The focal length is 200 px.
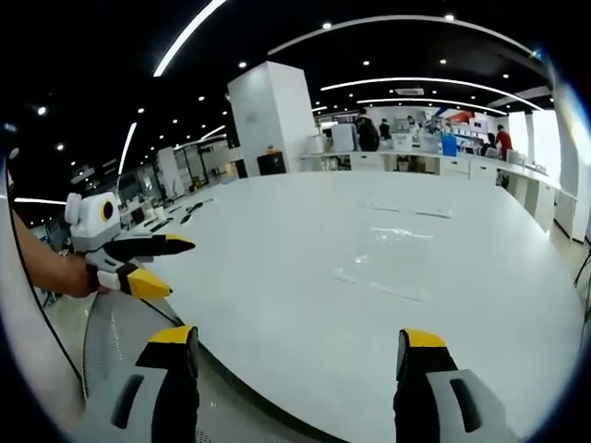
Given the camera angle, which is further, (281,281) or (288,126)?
(288,126)

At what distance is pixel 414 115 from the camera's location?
4.529 m

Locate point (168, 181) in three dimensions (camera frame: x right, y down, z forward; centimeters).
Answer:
(-422.2, -182.3, 523.4)

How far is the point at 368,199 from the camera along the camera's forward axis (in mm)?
665

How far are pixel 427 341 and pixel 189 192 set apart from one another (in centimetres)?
691.4

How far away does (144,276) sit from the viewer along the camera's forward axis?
0.159 metres

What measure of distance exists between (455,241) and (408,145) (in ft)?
7.791

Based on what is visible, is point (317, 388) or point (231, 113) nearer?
point (317, 388)

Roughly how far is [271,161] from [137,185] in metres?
5.195

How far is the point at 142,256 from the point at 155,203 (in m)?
6.192

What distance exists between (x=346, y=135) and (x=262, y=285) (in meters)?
2.734

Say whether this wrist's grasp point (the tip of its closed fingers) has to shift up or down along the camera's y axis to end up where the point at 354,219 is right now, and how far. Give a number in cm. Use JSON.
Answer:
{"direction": "up", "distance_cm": 10.5}

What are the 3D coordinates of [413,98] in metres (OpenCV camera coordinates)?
(3.771, -4.495, 4.279)

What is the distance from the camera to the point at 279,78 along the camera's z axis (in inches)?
97.99

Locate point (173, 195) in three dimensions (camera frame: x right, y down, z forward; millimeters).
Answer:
(-4062, -1364, 5386)

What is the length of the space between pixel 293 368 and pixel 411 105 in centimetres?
735.4

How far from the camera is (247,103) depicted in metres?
2.874

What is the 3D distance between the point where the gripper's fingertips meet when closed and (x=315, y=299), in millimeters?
186

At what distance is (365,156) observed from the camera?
2.450 metres

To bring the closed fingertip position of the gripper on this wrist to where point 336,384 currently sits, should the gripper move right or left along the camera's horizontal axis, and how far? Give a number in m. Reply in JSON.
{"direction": "right", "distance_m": 0.034}

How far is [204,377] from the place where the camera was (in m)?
0.194

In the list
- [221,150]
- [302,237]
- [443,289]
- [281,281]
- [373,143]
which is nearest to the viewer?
[443,289]

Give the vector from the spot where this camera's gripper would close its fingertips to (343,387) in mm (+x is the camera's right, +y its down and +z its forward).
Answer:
(41, 115, 40)

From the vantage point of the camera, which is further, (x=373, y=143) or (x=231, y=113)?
(x=231, y=113)

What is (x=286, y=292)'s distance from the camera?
0.335 meters

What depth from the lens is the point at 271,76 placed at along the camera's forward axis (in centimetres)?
236.6

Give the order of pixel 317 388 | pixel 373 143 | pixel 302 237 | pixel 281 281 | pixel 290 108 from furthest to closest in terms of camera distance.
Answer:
pixel 290 108 > pixel 373 143 > pixel 302 237 > pixel 281 281 > pixel 317 388
